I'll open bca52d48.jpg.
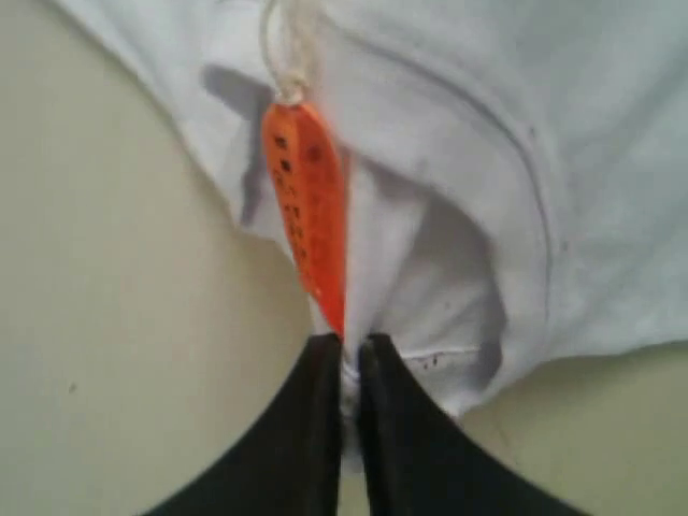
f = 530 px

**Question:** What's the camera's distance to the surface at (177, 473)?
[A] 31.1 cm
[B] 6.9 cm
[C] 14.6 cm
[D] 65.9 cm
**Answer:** A

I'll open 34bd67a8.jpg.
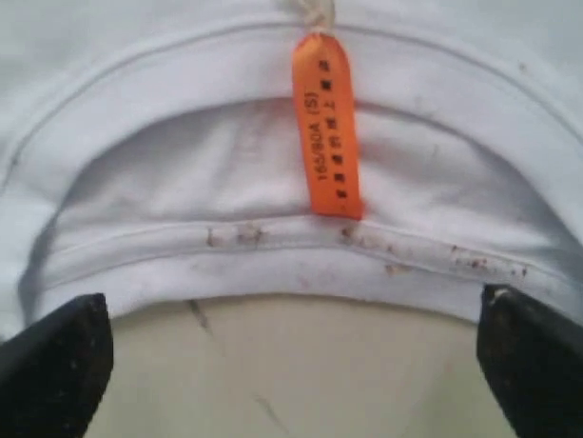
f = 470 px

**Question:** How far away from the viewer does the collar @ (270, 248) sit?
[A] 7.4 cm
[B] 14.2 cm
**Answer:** B

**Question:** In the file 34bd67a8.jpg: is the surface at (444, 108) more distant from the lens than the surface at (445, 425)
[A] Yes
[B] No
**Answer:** B

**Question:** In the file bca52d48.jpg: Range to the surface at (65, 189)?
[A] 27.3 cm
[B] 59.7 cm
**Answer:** A

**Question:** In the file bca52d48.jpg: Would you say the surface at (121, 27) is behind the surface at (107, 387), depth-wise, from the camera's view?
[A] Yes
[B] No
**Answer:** B

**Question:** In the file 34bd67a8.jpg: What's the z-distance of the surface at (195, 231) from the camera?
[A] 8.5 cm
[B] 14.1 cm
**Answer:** B

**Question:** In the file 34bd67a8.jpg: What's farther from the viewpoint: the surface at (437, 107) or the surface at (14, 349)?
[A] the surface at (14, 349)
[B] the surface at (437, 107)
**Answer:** B

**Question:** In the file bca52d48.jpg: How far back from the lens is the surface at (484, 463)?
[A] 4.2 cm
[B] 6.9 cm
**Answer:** B

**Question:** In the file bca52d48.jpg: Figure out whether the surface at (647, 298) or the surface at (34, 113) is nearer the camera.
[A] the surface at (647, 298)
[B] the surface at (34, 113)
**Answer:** A

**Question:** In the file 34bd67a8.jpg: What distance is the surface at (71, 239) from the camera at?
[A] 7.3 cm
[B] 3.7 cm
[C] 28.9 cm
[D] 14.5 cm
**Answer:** D

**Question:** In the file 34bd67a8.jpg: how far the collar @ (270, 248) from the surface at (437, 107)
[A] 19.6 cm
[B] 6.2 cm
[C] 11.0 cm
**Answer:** B

